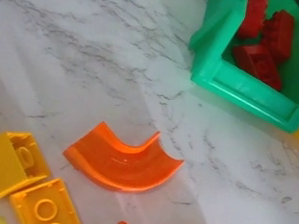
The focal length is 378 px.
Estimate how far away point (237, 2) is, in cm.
30.6
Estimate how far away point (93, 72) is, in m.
0.30
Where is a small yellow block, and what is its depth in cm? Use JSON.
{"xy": [1, 166], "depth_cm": 21.4}
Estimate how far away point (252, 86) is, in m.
0.34
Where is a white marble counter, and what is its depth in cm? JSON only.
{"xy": [84, 9], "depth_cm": 31.3}
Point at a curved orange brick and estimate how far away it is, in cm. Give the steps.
Position in the image: (122, 166)
Edges: (67, 148), (178, 168)
Apparent size = √((178 − 67)² + (168 − 148)²) = 113 px
Actual size ≈ 8.4 cm
Distance = focal length × actual size / apparent size = 378 × 8.4 / 113 = 28.1 cm
